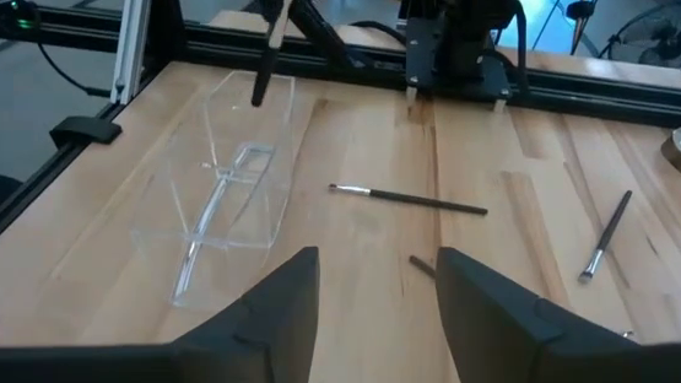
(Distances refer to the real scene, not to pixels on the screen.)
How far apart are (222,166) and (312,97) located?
5.96 inches

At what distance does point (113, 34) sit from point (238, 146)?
273mm

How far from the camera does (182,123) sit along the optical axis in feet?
1.364

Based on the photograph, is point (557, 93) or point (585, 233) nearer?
point (585, 233)

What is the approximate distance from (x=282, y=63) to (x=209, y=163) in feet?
0.625

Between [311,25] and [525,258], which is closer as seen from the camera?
[525,258]

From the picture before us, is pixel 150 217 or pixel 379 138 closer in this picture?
pixel 150 217

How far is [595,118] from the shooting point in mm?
483

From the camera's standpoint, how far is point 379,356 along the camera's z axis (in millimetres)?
252

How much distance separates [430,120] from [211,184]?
249 millimetres

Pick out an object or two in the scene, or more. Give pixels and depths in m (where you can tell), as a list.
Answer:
- small clear plastic organizer [232,206]
- silvery ferrule [353,190]: 0.359 m
- short dark brush [422,265]: 0.305 m

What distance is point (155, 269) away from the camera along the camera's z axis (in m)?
0.288

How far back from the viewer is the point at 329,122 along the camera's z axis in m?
0.437

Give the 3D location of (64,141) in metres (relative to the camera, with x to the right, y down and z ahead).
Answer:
(-0.267, -0.048, 0.384)

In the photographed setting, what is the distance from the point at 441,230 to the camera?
1.096ft

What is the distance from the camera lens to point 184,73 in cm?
49.1

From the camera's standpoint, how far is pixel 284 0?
0.902ft

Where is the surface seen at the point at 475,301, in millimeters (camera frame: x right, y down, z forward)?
(28, 23, 81)
